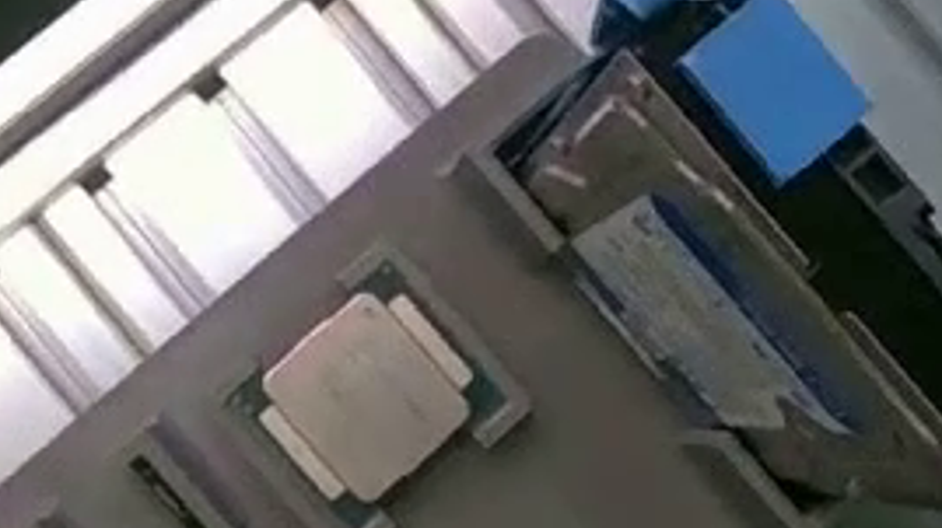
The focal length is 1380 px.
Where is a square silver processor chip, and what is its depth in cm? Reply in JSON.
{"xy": [362, 403], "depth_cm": 35.0}
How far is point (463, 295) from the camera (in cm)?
36.5
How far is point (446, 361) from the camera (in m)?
0.35
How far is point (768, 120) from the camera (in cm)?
21.5
